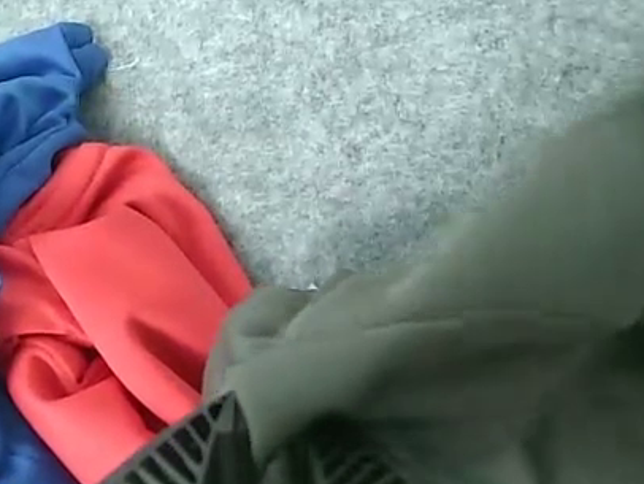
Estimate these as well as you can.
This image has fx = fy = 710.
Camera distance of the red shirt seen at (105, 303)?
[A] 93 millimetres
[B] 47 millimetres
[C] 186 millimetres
C
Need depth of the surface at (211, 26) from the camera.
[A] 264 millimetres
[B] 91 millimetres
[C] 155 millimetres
A
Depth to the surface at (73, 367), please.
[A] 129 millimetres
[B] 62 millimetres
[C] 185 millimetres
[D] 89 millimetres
C
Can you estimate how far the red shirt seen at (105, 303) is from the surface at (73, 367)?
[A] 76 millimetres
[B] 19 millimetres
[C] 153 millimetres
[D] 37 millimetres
B
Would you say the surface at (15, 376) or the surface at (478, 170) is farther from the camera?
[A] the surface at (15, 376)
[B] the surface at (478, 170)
B
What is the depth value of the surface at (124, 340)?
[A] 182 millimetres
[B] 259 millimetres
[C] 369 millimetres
A
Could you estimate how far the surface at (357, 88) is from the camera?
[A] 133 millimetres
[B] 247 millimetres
B
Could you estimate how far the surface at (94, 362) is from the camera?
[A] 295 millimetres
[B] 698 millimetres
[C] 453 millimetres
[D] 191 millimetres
D
